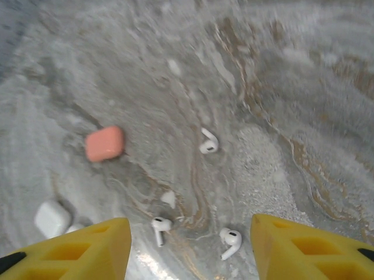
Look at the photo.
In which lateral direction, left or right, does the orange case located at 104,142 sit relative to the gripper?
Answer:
The orange case located at 104,142? left.
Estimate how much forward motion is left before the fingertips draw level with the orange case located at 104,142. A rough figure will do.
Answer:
21 cm along the approach axis.
